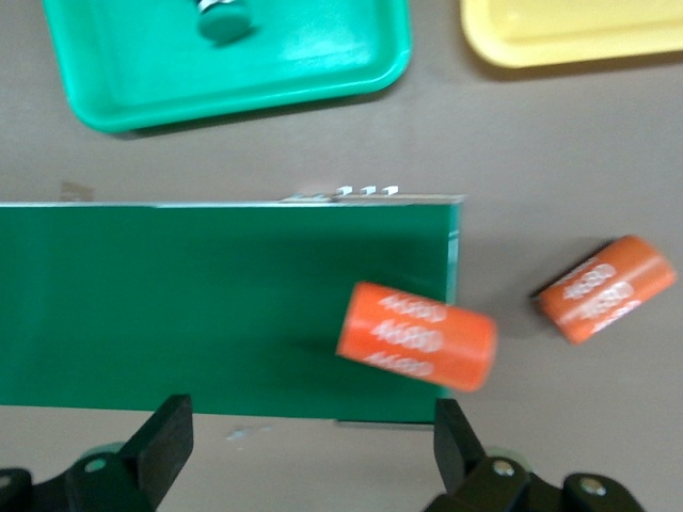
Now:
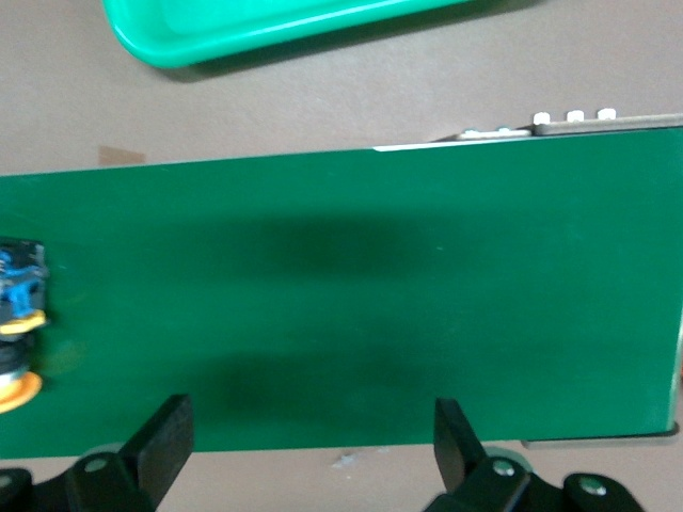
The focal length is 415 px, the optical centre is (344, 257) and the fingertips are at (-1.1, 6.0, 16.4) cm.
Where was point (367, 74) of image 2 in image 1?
[254, 142]
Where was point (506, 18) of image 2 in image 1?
[355, 108]
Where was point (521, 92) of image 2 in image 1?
[366, 161]
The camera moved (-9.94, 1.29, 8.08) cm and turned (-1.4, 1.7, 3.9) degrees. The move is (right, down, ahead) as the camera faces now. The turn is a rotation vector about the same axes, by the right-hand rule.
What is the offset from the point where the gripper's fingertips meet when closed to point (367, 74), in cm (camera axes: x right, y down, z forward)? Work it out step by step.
Match in image 1: (254, 142)
Lens distortion: small
Without the rotation = (254, 142) rotated by (1.4, -1.7, -3.9) degrees = (232, 137)
Disparity in x = 232 - 367 = -135 px
Pixels from centre = 232 - 344 = -112 px
Depth = (focal length × move right - pixels from centre × move ahead) / disparity = (415 × (-9.94) - (-112) × 8.08) / (-135) = (-4125.1 - (-904.96)) / (-135) = -3220.14 / (-135) = 23.9 cm
Right of the camera ≈ 1.4 cm
Down from the camera ≈ -10.7 cm
Offset = (right, down, depth) - fingertips = (1.4, -10.7, 23.9) - (-1.1, 6.0, 16.4) = (2.5, -16.7, 7.5) cm
Would the fingertips close on that exact spot? no
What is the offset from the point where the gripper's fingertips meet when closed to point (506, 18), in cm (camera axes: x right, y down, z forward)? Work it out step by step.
Match in image 1: (355, 108)
Lens distortion: small
Without the rotation = (355, 108) rotated by (1.4, -1.7, -3.9) degrees = (332, 96)
Disparity in x = 332 - 506 = -174 px
Pixels from centre = 332 - 344 = -12 px
Depth = (focal length × move right - pixels from centre × move ahead) / disparity = (415 × (-9.94) - (-12) × 8.08) / (-174) = (-4125.1 - (-96.96)) / (-174) = -4028.14 / (-174) = 23.2 cm
Right of the camera ≈ 9.2 cm
Down from the camera ≈ -13.6 cm
Offset = (right, down, depth) - fingertips = (9.2, -13.6, 23.2) - (-1.1, 6.0, 16.4) = (10.3, -19.6, 6.8) cm
Would the fingertips close on that exact spot? no
